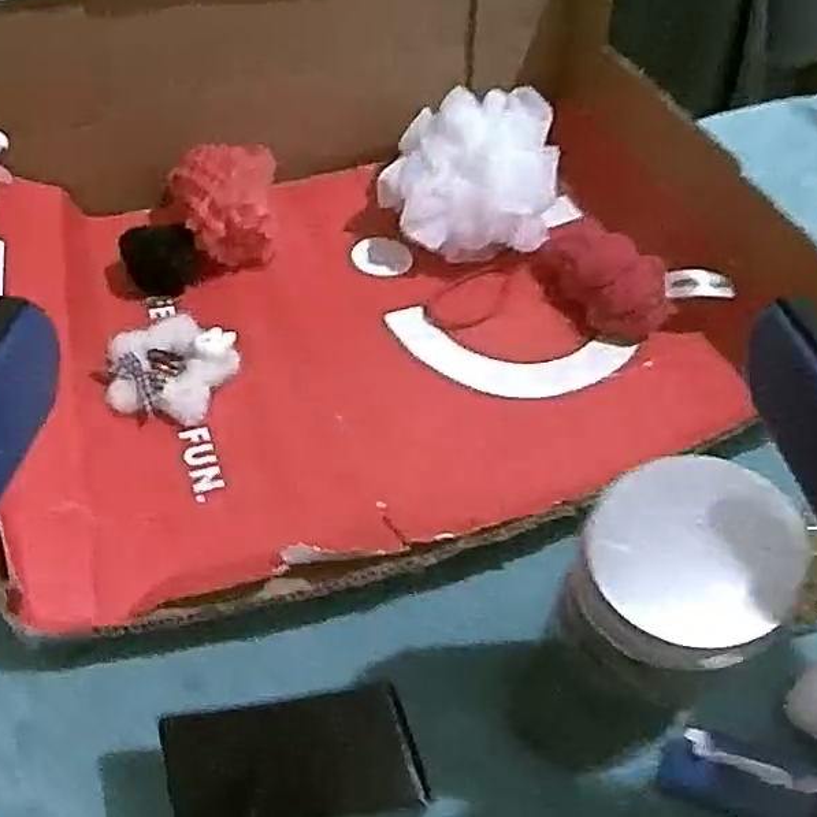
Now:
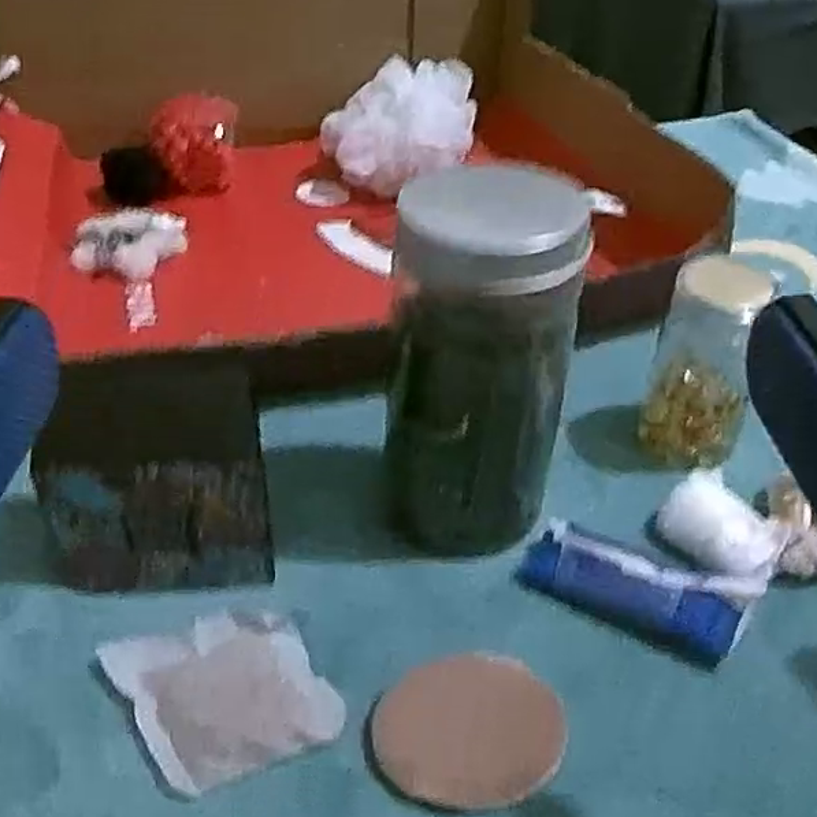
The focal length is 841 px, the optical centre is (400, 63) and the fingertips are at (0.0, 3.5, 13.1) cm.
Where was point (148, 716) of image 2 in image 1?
out of view
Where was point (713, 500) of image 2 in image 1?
out of view
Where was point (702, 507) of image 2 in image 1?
out of view
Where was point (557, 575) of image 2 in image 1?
[696, 784]
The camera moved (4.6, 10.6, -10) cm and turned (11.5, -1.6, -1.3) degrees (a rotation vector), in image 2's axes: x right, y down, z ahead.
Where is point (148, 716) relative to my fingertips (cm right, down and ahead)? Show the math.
Match in image 1: out of view, so can't triangulate
Depth by eye ≈ 17.3 cm
Right of the camera ≈ -7.0 cm
Down from the camera ≈ 18.1 cm
From the fingertips = (right, down, depth) - fingertips = (-7.0, 18.1, 17.3) - (0.0, 3.5, 13.1) = (-7.0, 14.6, 4.2) cm
Is that point where the fingertips would close? no
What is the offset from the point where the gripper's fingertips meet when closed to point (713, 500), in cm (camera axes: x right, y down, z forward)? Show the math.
Match in image 1: out of view, so can't triangulate
Depth by eye ≈ 24.9 cm
Right of the camera ≈ 10.9 cm
Down from the camera ≈ 15.2 cm
From the fingertips = (right, down, depth) - fingertips = (10.9, 15.2, 24.9) - (0.0, 3.5, 13.1) = (10.9, 11.7, 11.8) cm
Is that point where the fingertips would close? no
